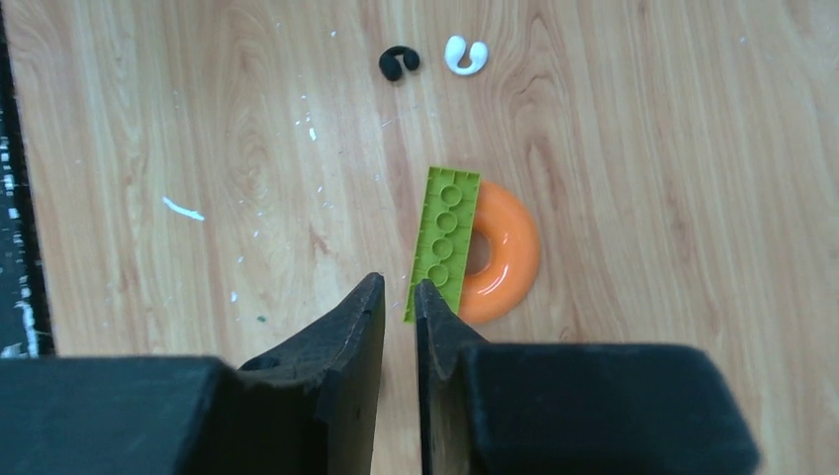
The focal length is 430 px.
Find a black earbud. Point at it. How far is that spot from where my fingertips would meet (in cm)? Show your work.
Where the fingertips would meet: at (398, 286), depth ≈ 14.9 cm
Black earbud: at (389, 63), depth ≈ 27.7 cm
Forward = object depth − fingertip depth = 27.7 − 14.9 = 12.8 cm
Right of the fingertips ≈ -1.1 cm
Down from the fingertips ≈ -13.0 cm
Total distance = √(forward² + right² + down²) = √(12.8² + (-1.1)² + (-13.0)²) = 18.3 cm
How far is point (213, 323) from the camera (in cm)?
29.7
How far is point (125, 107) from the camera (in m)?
0.301
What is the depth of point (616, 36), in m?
0.278
